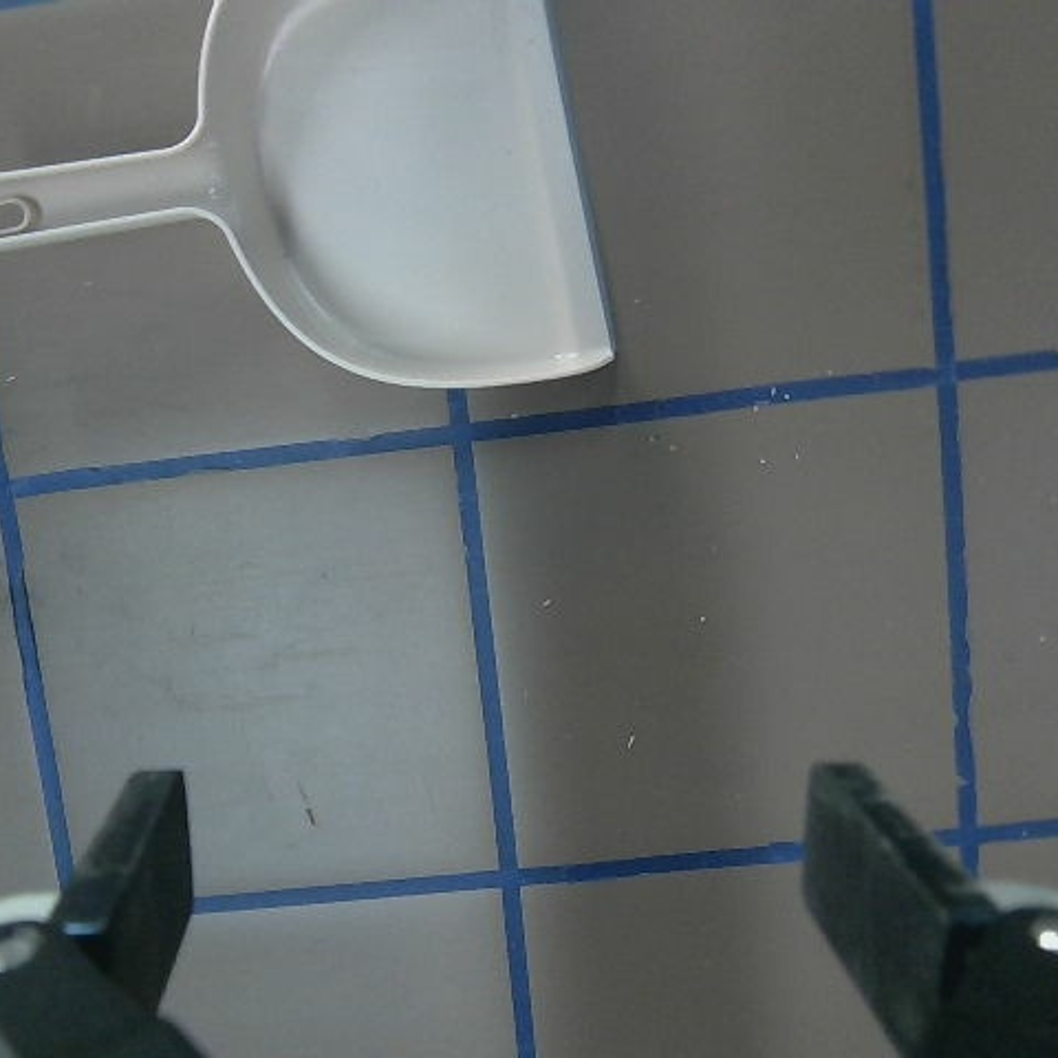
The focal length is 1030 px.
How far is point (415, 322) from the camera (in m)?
0.508
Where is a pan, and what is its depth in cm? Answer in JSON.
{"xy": [378, 148], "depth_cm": 49.9}
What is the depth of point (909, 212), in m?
0.495
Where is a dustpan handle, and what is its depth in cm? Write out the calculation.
Position in the image: (76, 199)
Edge pixels: (55, 165), (68, 239)
Apparent size = √((68 − 55)² + (239 − 165)²) = 75 px
Real size ≈ 3.0 cm
Distance = focal length × real size / apparent size = 1030 × 3.0 / 75 = 41.2 cm
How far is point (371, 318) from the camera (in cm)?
50.9
